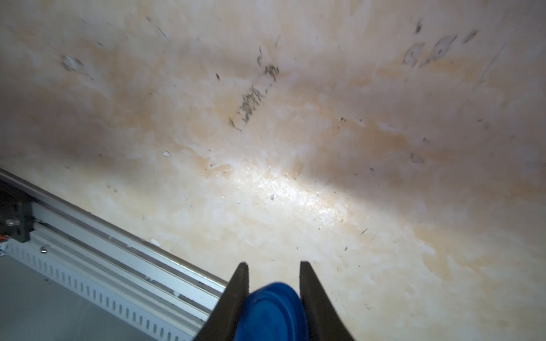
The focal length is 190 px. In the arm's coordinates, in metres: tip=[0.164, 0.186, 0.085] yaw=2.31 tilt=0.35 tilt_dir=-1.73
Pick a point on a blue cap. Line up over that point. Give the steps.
Blue cap: pixel (271, 313)
Going straight down, the gripper lands at: (276, 276)
Gap right in the image ≈ 0.003 m
Gap up in the image ≈ 0.002 m
Image right, in the arm's axes = (cos(yaw), sin(yaw)) = (cos(2.31), sin(2.31)) = (-0.674, 0.739)
Image up, in the arm's axes = (-sin(yaw), cos(yaw)) = (-0.739, -0.674)
Move = gap right * image right + gap up * image up = 0.003 * (-0.674, 0.739) + 0.002 * (-0.739, -0.674) = (-0.004, 0.001) m
Target = tip + move = (0.164, 0.186) + (-0.004, 0.001) = (0.160, 0.187) m
Length of the move = sqrt((-0.004)^2 + 0.001^2) = 0.004 m
Lined up already (within 0.02 m)? 0.004 < 0.02, so yes
